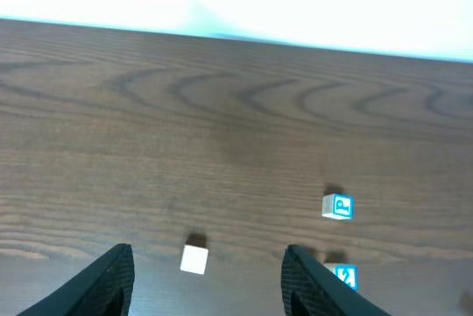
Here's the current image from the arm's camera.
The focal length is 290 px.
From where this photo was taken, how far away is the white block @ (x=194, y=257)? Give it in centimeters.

36.0 cm

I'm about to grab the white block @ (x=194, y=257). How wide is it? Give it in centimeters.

3.1 cm

